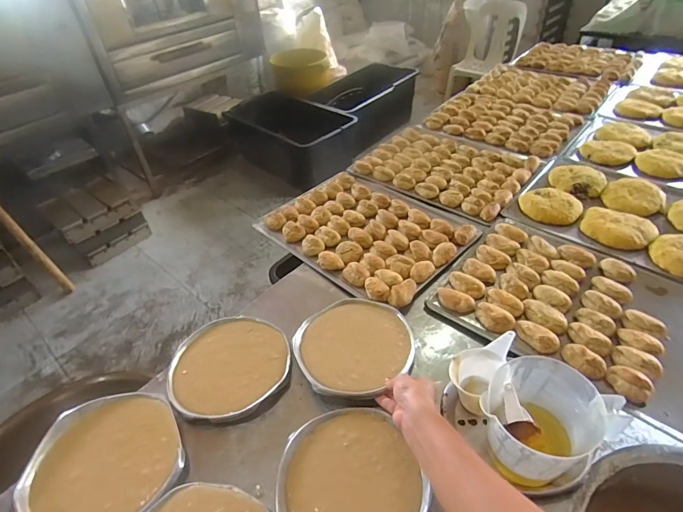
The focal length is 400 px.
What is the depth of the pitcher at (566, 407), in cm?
52.2
